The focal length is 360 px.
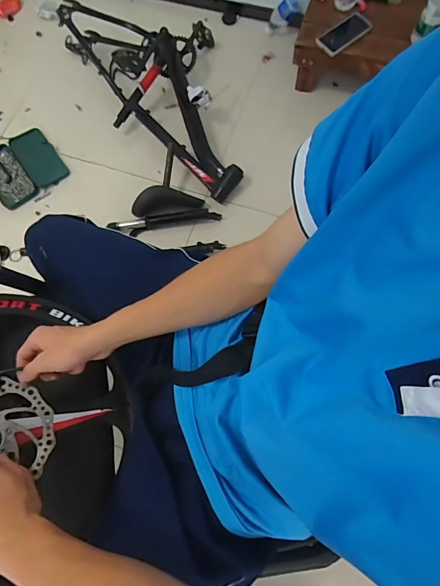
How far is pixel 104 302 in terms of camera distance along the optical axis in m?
0.62

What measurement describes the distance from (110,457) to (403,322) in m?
0.49

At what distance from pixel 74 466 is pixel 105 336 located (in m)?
0.22

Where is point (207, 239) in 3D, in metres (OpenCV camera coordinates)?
(-0.039, -0.174, 1.166)

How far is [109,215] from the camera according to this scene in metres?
1.22

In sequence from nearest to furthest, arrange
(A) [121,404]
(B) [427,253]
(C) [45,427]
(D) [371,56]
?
(B) [427,253], (C) [45,427], (A) [121,404], (D) [371,56]

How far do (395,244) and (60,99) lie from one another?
57.15 inches

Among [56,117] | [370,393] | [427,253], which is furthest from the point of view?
[56,117]

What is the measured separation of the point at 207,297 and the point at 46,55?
4.727ft

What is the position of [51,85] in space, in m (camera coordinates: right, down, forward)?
(-0.625, -0.771, 1.345)

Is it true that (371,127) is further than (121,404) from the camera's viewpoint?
No

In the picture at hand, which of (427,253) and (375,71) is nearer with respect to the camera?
(427,253)

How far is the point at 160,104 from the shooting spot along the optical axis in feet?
4.44

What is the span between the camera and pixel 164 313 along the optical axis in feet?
1.47

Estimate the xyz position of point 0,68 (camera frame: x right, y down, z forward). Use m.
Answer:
(-0.831, -0.849, 1.372)

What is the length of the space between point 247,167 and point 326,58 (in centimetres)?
40.3

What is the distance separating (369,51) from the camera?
1.11 m

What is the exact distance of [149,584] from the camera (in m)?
0.29

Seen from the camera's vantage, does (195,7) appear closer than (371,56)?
No

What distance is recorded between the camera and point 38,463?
0.47 metres

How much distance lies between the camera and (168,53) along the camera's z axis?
1204mm

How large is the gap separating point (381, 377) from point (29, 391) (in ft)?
1.48

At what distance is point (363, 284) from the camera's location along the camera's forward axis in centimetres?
26.5
